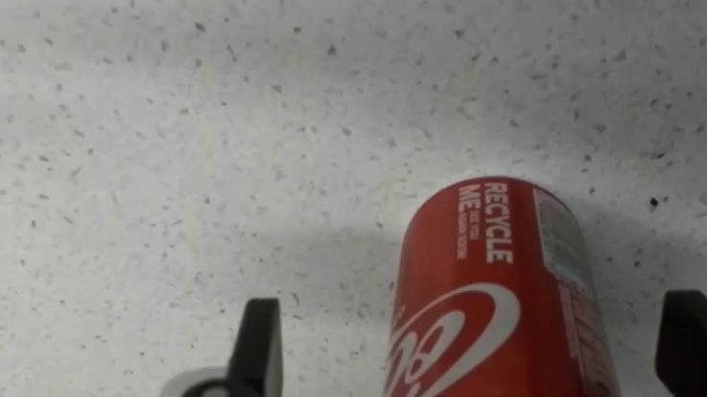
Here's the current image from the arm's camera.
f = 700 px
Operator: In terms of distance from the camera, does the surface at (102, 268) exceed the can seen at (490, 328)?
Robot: yep
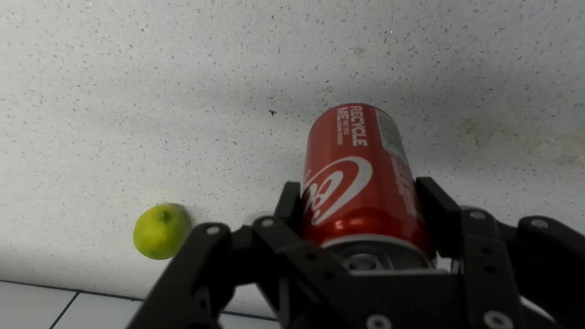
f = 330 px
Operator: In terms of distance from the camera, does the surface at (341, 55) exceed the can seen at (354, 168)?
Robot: yep
